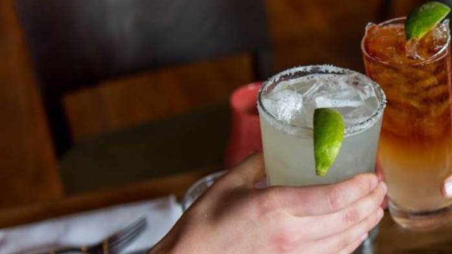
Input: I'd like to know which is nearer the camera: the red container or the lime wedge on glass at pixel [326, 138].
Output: The lime wedge on glass.
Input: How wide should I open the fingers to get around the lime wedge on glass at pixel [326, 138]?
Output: About 19 mm.
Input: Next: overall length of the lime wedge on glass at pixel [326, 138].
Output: About 43 mm.
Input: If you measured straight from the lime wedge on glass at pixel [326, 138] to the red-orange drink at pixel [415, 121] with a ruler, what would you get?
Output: About 126 mm.
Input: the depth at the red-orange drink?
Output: About 839 mm.
